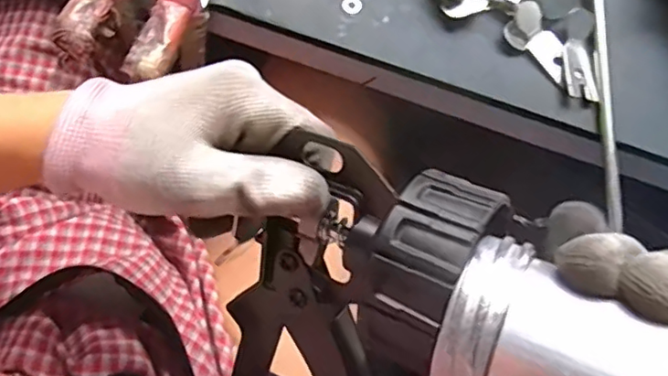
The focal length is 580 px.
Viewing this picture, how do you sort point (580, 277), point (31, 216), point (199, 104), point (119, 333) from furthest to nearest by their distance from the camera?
point (31, 216) > point (119, 333) > point (199, 104) > point (580, 277)

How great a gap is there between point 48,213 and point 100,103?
200 mm

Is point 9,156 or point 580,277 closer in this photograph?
point 580,277

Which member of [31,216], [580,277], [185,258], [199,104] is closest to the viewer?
[580,277]

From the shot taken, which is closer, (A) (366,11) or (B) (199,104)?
(B) (199,104)

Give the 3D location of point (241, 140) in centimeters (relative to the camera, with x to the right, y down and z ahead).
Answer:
(-3.8, -1.9, 22.9)

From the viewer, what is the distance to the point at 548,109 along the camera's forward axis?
0.40 meters

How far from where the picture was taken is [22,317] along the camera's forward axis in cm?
33.7

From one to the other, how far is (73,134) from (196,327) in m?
0.20

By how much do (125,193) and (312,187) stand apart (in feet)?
0.25

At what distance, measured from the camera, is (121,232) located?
1.282 ft

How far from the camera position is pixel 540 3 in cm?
39.8

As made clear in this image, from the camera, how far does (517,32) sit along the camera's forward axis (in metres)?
0.40

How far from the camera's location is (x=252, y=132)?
8.93 inches

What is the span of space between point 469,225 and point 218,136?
9.9 cm

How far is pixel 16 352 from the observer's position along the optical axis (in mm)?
322

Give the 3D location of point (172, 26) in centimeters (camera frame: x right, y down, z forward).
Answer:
(-9.9, -9.9, 33.4)

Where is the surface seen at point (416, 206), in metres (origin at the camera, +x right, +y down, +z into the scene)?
(0.026, 0.005, 0.197)

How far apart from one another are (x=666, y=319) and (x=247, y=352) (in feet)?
0.58

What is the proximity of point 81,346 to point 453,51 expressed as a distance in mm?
301

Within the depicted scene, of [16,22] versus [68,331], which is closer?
[68,331]

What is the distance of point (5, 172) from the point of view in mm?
254

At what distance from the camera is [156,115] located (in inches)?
8.68
